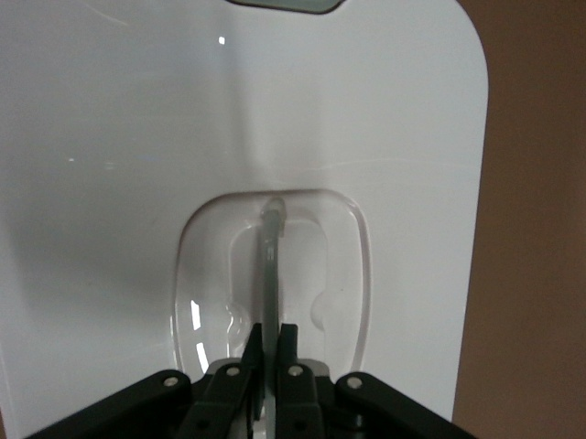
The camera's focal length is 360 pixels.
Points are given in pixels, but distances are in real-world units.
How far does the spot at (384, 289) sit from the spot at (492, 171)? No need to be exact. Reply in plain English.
Straight-line distance, the spot at (492, 171) to the spot at (384, 289): 21 cm.
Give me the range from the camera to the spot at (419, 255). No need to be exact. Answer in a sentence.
In camera coordinates, the spot at (419, 255) has a depth of 22 cm.
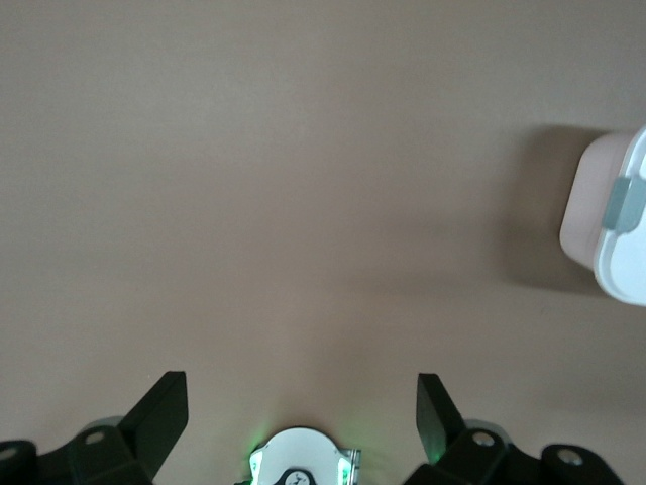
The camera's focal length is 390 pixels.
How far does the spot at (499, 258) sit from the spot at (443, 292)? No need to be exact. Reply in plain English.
Straight-line distance, the spot at (443, 292) to the spot at (499, 258): 10 cm.
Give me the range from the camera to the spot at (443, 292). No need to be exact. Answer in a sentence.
In camera coordinates, the spot at (443, 292) has a depth of 64 cm.
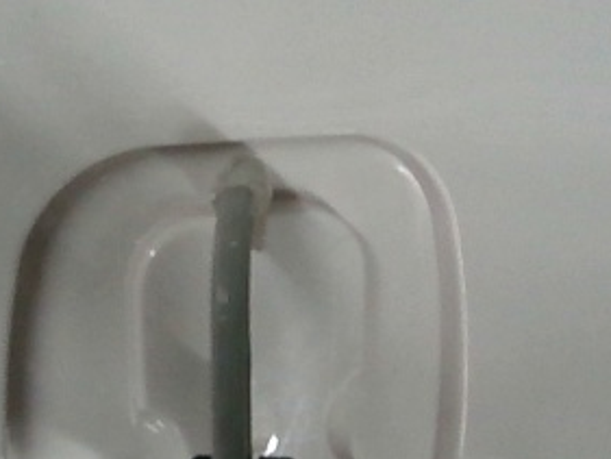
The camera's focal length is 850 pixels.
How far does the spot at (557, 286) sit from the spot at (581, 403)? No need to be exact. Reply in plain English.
Straight-line distance, the spot at (581, 403) to the spot at (557, 286): 3 cm.
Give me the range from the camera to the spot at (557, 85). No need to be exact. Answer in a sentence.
In camera coordinates, the spot at (557, 85) has a depth of 17 cm.
